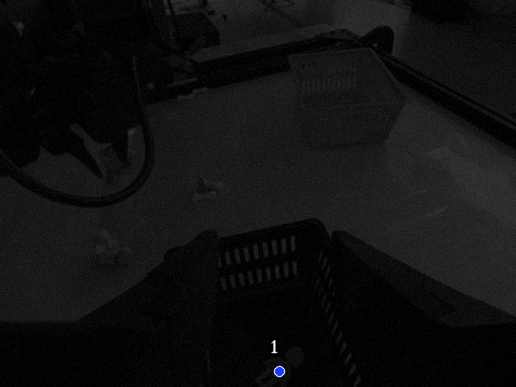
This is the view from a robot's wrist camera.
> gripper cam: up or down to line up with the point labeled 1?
down
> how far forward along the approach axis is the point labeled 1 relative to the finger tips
approximately 6.5 centimeters
